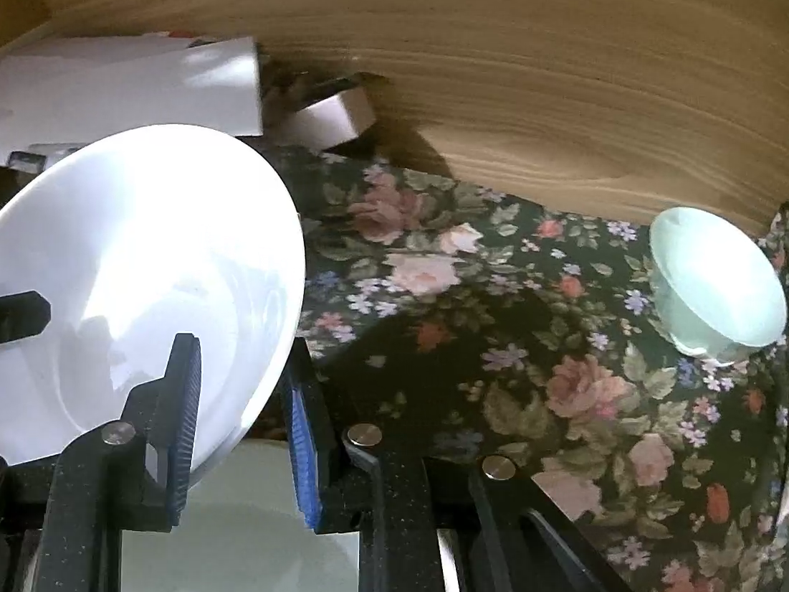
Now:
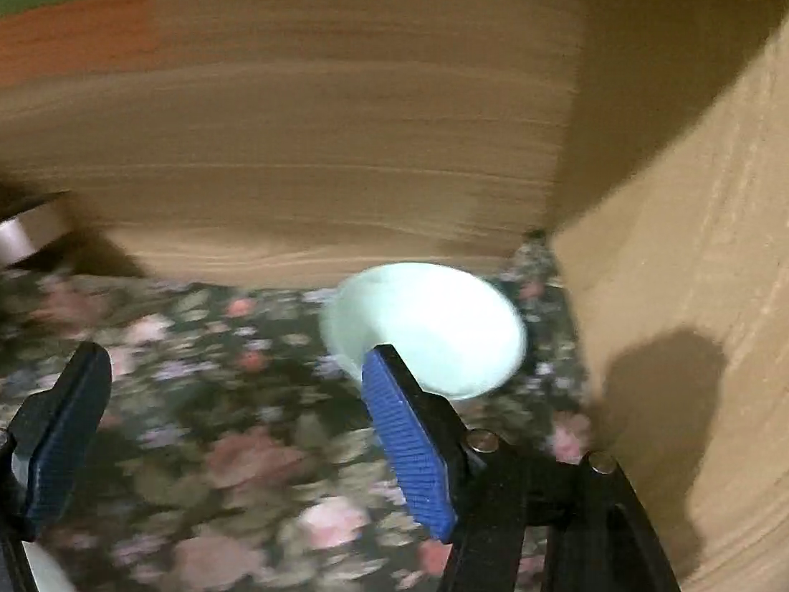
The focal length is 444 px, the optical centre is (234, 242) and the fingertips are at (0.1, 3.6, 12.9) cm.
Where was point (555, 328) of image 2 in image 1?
out of view
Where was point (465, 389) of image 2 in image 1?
[741, 340]
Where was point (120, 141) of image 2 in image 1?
[452, 27]
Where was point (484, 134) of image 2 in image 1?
[764, 96]
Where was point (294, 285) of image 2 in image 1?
[594, 212]
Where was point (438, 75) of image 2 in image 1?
[735, 28]
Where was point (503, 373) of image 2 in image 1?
[769, 336]
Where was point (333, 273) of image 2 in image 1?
[628, 206]
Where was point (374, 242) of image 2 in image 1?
[667, 182]
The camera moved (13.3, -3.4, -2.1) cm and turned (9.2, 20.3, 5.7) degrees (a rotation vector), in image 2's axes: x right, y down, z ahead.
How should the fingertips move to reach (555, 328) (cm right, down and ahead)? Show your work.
Same point in image 1: out of view, so can't triangulate
Estimated depth ~ 25.4 cm
Right of the camera ~ 23.1 cm
Down from the camera ~ 6.2 cm
From the fingertips = (right, down, depth) - fingertips = (23.1, 6.2, 25.4) - (0.1, 3.6, 12.9) = (23.0, 2.6, 12.5) cm
Between the fingers? no
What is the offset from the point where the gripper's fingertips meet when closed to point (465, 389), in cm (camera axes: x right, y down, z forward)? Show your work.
Same point in image 1: (741, 340)
Lens distortion: too large to triangulate
Estimated depth ~ 27.6 cm
Right of the camera ~ 16.6 cm
Down from the camera ~ 10.6 cm
From the fingertips = (right, down, depth) - fingertips = (16.6, 10.6, 27.6) - (0.1, 3.6, 12.9) = (16.5, 7.0, 14.7) cm
Between the fingers? no
